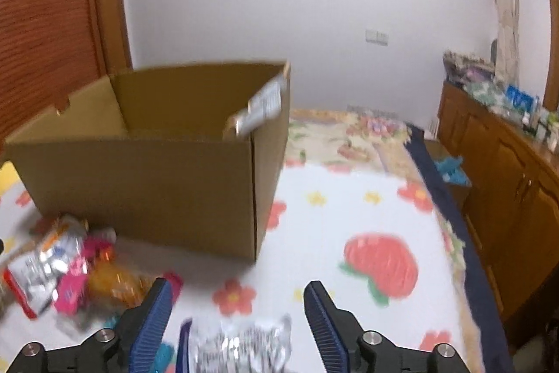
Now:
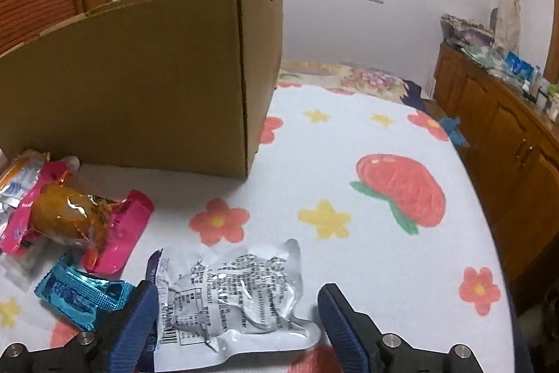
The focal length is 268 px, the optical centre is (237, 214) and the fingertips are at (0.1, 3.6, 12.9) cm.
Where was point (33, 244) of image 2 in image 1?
[85, 307]
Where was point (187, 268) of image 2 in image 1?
[212, 335]
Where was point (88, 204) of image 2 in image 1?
[135, 284]
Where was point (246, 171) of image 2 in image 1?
[255, 257]
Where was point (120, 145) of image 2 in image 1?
[153, 229]
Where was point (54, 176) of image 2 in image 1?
[97, 250]
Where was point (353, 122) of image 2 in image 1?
[347, 202]
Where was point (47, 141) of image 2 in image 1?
[84, 211]
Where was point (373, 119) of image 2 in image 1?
[365, 198]
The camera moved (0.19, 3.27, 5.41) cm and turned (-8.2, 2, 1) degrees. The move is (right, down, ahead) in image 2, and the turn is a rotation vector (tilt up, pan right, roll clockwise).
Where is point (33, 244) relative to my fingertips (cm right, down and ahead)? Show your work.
Same point in image 1: (85, 307)
Lens distortion: too large to triangulate
Estimated depth ≈ 14.3 cm
Right of the camera ≈ -13.9 cm
Down from the camera ≈ 2.1 cm
Offset = (right, down, depth) - fingertips = (-13.9, 2.1, 14.3) - (0.1, 3.6, 12.9) = (-14.0, -1.5, 1.4) cm
Would the fingertips close on that exact spot? no
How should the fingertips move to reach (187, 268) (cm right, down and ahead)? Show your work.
Same point in image 1: (212, 335)
Lens distortion: too large to triangulate
Estimated depth ≈ 12.7 cm
Right of the camera = (x - centre x) · depth / focal length = (187 - 237) · 12.7 / 268 = -2.4 cm
Down from the camera = (y - centre y) · depth / focal length = (268 - 214) · 12.7 / 268 = 2.6 cm
Offset = (right, down, depth) - fingertips = (-2.4, 2.6, 12.7) - (0.1, 3.6, 12.9) = (-2.5, -1.0, -0.2) cm
Would the fingertips close on that exact spot? maybe
